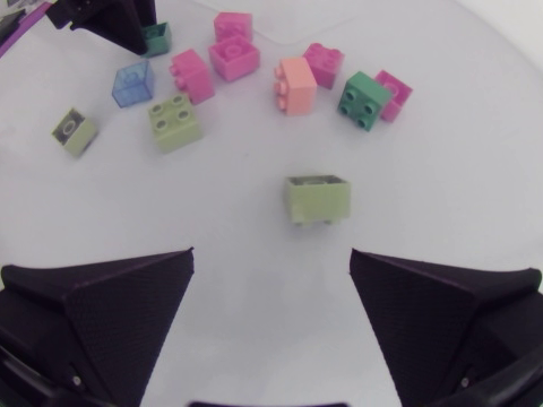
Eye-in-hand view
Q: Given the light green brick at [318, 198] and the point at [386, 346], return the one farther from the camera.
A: the light green brick at [318, 198]
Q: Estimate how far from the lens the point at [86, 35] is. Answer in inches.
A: 9.2 in
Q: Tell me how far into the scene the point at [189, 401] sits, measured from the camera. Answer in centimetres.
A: 11.7 cm
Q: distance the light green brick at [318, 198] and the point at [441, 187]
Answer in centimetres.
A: 11.4 cm
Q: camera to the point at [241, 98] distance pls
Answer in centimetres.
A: 18.7 cm
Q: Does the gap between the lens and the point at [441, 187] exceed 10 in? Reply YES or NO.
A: NO
